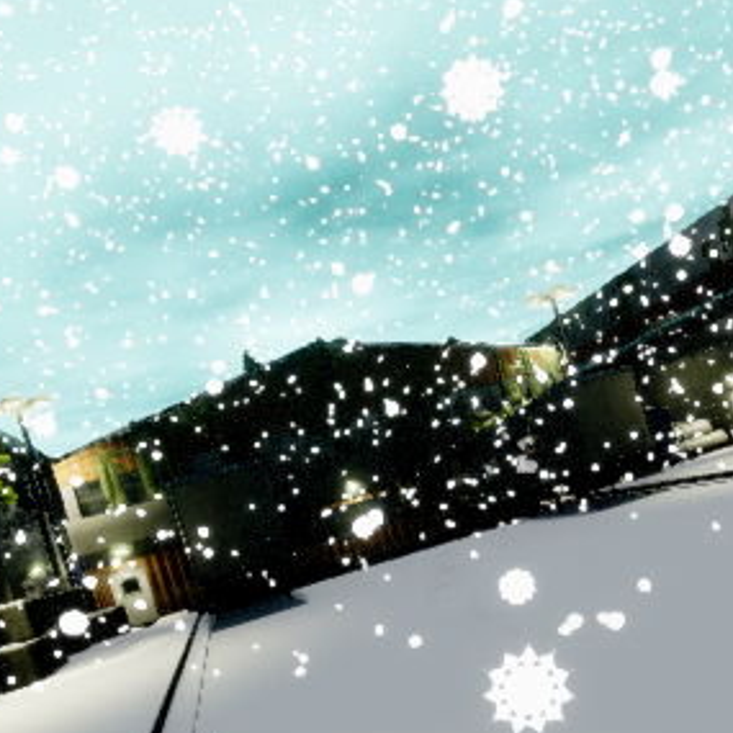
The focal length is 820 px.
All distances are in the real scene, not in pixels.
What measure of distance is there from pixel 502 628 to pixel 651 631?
295 centimetres

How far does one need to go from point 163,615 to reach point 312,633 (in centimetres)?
2285

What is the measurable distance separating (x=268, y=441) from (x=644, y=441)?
19042mm

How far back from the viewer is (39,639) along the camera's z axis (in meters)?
20.9

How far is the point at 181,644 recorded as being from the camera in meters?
18.4

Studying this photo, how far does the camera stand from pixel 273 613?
22.6 meters

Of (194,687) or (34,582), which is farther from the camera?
(34,582)

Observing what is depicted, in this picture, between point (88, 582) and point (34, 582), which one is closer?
point (88, 582)

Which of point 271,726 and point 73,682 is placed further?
point 73,682

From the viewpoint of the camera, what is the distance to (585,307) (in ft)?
173

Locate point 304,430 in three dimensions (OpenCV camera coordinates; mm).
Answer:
(-2708, 3253, 39450)

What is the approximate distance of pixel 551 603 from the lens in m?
11.2

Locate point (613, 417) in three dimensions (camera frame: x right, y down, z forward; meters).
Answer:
(7.88, 1.67, 25.51)

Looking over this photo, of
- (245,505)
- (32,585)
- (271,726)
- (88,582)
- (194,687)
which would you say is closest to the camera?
(271,726)

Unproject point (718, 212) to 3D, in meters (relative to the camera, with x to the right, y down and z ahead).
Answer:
(16.46, -7.03, 38.22)

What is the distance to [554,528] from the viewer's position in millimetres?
23404

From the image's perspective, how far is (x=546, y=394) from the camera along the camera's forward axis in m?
26.7

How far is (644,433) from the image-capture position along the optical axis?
2551cm

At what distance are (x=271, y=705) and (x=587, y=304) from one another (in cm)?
4566

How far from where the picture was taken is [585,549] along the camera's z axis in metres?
16.3

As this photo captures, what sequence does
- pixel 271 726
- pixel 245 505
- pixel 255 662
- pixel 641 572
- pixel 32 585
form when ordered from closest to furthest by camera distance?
pixel 271 726 < pixel 641 572 < pixel 255 662 < pixel 245 505 < pixel 32 585

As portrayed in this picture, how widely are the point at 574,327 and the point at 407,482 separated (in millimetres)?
21286

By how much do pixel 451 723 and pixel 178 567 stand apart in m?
32.2
